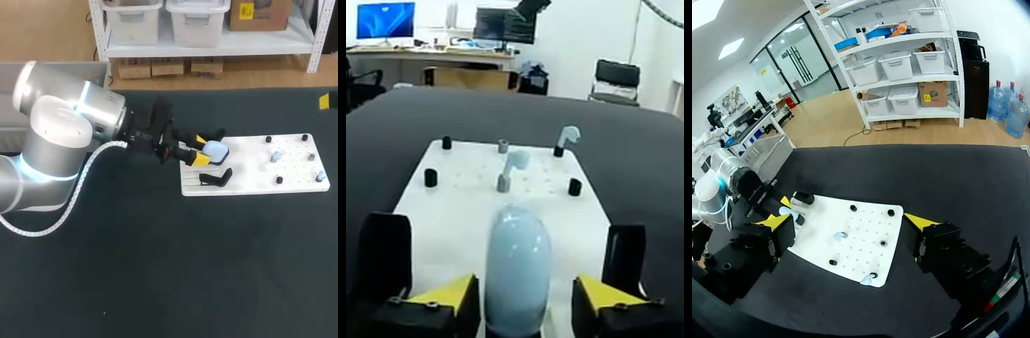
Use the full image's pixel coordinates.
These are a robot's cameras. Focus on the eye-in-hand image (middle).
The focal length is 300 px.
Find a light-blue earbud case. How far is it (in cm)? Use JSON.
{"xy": [518, 270], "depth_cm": 8.9}
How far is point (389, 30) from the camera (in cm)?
230.6
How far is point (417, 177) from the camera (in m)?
0.26
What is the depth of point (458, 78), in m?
1.35
